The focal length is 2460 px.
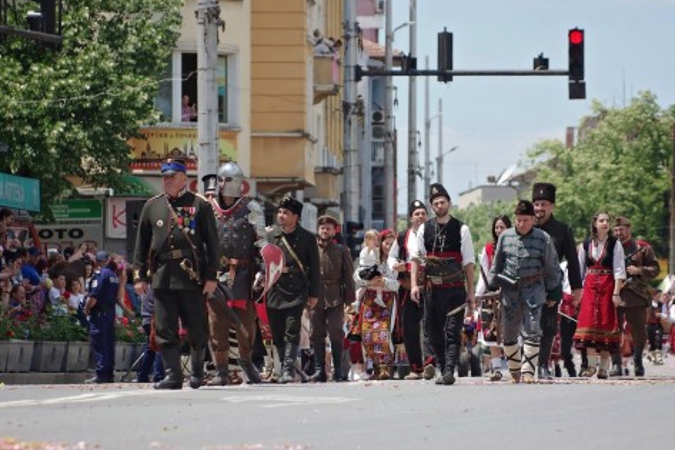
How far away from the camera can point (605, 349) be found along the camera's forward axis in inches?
1062

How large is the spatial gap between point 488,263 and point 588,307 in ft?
4.11

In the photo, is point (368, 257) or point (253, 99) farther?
point (253, 99)

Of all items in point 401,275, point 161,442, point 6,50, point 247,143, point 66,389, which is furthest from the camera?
point 247,143

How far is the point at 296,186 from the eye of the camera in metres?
57.2

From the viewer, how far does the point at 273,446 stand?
1322 cm

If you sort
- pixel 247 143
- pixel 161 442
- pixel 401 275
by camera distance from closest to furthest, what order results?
pixel 161 442 < pixel 401 275 < pixel 247 143

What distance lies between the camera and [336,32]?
7581cm

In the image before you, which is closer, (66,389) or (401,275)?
(66,389)

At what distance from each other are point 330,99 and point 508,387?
172 feet

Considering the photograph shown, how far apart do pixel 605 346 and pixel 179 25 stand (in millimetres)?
23498

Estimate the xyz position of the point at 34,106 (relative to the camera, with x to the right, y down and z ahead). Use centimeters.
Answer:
(-562, -220, 4582)

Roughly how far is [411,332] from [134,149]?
2762 centimetres

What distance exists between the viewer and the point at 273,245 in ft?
78.3

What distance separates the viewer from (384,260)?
27653 millimetres

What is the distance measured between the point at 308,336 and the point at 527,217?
749 centimetres

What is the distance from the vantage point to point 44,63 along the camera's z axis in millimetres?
46851

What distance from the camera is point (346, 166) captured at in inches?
1980

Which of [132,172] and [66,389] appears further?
[132,172]

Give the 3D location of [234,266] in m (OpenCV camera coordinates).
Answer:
(-0.96, 0.39, 22.94)

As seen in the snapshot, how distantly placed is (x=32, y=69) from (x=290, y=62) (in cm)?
1142

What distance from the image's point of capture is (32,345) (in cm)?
2935

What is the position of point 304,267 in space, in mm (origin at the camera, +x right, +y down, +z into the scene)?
(-329, 429, 24679)
